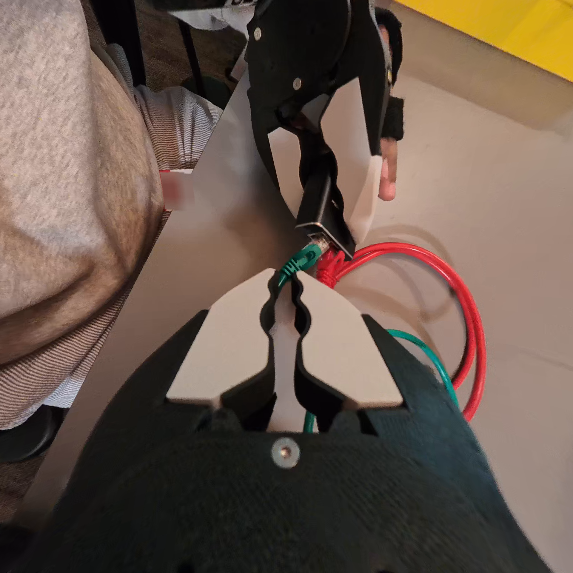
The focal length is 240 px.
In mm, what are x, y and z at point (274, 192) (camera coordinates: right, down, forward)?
(-12, -90, 231)

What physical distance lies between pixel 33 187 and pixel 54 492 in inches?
8.88

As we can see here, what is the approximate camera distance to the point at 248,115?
240 mm

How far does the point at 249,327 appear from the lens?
0.288ft

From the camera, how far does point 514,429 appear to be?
227 mm

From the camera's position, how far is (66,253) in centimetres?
19.7

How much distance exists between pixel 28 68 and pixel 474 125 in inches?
15.34

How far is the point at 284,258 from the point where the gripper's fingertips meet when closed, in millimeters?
82

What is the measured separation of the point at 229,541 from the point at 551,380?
33.9 centimetres

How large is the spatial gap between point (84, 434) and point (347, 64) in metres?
0.311

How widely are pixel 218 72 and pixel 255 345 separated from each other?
136.3 cm

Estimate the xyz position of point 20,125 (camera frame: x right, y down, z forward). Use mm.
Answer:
(-173, -105, 157)

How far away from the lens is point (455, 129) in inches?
10.29

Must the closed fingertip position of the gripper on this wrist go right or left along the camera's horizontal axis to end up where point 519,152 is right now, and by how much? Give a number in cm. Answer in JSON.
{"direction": "right", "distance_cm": 25.8}

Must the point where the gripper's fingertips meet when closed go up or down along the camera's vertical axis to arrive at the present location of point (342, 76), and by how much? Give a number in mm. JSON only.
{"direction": "up", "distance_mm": 111}

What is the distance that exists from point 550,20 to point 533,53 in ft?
0.107

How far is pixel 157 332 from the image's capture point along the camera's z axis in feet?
0.672

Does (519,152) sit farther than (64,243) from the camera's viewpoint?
Yes

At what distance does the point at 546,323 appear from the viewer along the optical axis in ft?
0.801

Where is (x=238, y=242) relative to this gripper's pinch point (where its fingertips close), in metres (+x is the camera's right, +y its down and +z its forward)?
(-0.044, -0.034, 0.076)

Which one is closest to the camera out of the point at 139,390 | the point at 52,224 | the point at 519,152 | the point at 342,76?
the point at 139,390

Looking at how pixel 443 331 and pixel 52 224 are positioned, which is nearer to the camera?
pixel 52 224

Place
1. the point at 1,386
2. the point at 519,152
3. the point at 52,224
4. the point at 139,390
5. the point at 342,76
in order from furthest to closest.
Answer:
the point at 519,152 > the point at 1,386 > the point at 52,224 > the point at 342,76 > the point at 139,390

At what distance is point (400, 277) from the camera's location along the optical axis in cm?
23.4

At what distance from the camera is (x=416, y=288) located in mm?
235

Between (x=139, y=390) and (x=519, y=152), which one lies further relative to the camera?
(x=519, y=152)

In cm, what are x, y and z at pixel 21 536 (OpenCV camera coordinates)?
(-19.0, 17.9, 17.2)
